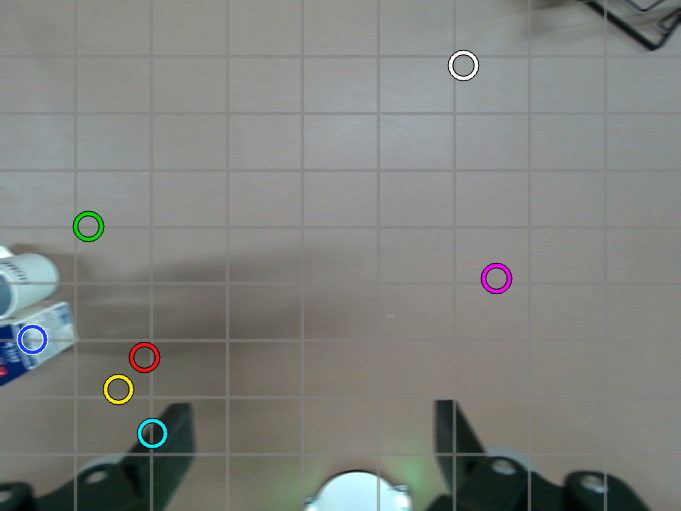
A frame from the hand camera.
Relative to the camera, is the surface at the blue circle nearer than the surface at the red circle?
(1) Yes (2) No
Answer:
(1)
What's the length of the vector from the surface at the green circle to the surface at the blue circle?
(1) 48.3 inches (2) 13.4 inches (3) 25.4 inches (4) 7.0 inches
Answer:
(4)
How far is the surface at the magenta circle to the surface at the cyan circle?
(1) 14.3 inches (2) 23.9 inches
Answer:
(2)
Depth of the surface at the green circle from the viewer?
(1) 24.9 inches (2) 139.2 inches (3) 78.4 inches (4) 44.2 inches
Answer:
(1)
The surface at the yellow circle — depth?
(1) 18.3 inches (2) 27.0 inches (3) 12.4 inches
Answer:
(2)
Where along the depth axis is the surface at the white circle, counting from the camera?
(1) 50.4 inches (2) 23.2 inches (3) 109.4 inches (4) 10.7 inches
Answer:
(2)
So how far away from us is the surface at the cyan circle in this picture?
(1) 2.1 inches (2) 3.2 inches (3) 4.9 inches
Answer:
(3)
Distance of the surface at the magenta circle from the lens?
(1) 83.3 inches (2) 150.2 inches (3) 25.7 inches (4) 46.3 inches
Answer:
(3)
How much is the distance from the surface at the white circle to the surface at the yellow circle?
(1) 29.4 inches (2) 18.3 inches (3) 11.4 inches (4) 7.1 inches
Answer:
(1)
